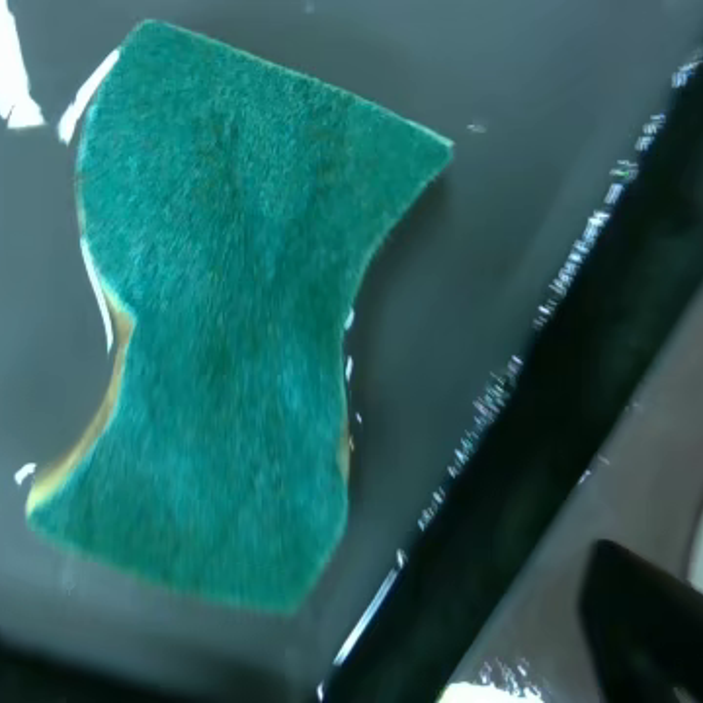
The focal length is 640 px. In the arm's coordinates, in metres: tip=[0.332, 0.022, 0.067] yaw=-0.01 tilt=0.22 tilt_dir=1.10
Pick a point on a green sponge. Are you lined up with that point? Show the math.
Green sponge: at (252, 174)
Where the gripper would land: (261, 453)
Error right in the picture: about -0.002 m
Error up in the picture: about 0.059 m
Picture right, in the arm's axes = (cos(yaw), sin(yaw)) = (cos(-0.01), sin(-0.01)) = (1.000, -0.010)
Picture up, in the arm's axes = (-sin(yaw), cos(yaw)) = (0.010, 1.000)
Move = error right * picture right + error up * picture up = -0.002 * (1.000, -0.010) + 0.059 * (0.010, 1.000) = (-0.001, 0.059) m
New position = tip + move = (0.332, 0.022) + (-0.001, 0.059) = (0.331, 0.081) m
Distance to move = sqrt((-0.001)^2 + 0.059^2) = 0.059 m
Lined up (within 0.02 m)? 0.059 >= 0.02, so no
